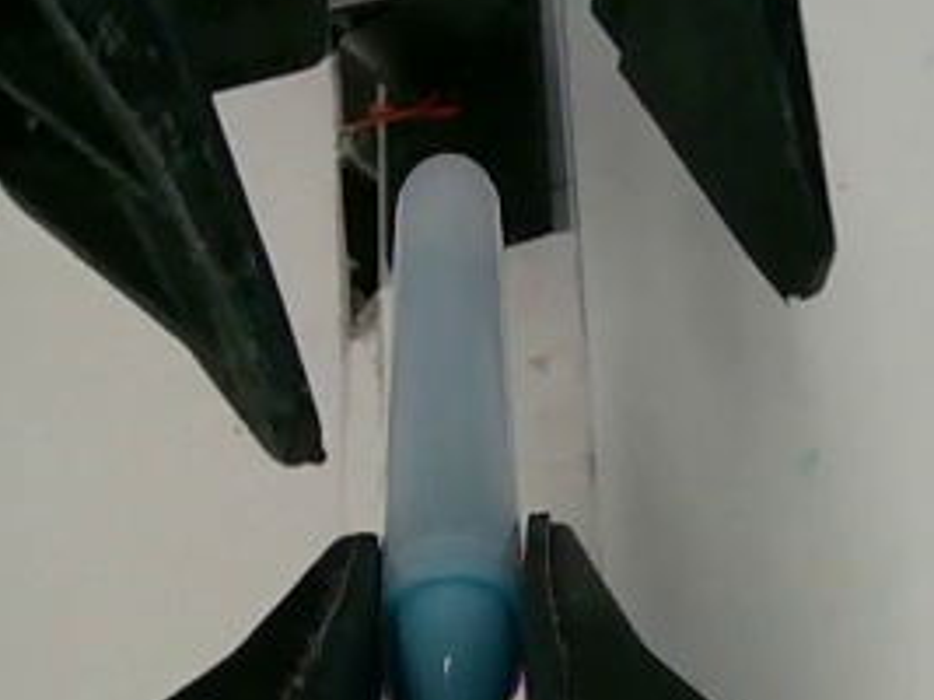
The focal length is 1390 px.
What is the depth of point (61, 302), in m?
0.666
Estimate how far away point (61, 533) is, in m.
0.617
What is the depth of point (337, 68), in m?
0.603
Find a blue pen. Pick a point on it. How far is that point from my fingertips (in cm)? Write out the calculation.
Where the fingertips would meet: pixel (458, 553), depth ≈ 14.9 cm
Blue pen: pixel (449, 467), depth ≈ 14.7 cm
Ahead = object depth - fingertip depth = 14.7 - 14.9 = -0.2 cm
Right of the fingertips ≈ -0.1 cm
Down from the fingertips ≈ -0.9 cm
Distance = √(ahead² + right² + down²) = √((-0.2)² + (-0.1)² + (-0.9)²) = 0.9 cm
